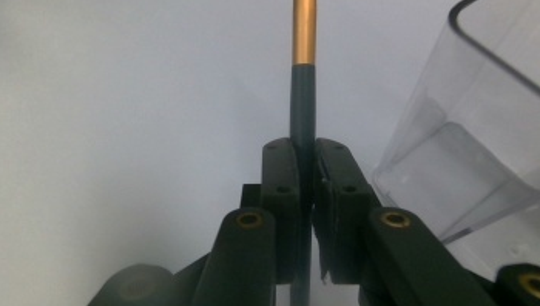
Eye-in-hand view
the surface at [369, 200] depth from viewpoint: 7 cm.
range offset the surface at [201, 136] behind the pencil at pixel [303, 40]: 10 cm.
farther from camera (the surface at [303, 187] vs the surface at [372, 124]): The surface at [372, 124].
point-to-point distance the surface at [369, 200]–the pencil at pixel [303, 40]: 4 cm.
sensor-to-surface at [352, 149] distance: 17 cm.
distance camera to the surface at [418, 61]: 19 cm.
the surface at [42, 155] observed depth: 19 cm.
